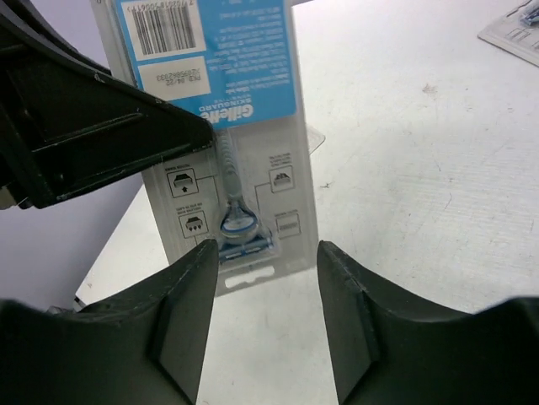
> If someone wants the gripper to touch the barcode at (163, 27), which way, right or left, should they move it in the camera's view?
Left.
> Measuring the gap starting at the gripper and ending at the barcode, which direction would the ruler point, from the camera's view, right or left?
Left.
